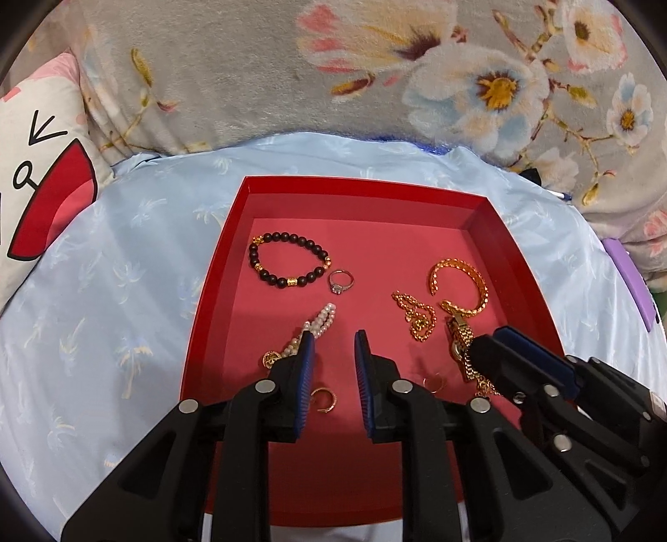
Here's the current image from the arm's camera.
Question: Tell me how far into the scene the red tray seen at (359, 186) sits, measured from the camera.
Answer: 21.9 cm

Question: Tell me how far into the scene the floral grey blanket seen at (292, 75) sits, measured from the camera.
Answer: 24.4 cm

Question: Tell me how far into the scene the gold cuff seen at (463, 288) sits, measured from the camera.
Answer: 21.0 cm

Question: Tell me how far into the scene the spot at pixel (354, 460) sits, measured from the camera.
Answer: 12.6 cm

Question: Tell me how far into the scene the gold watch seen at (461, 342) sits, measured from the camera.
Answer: 16.9 cm

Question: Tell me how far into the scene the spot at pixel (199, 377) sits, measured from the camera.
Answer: 11.6 cm

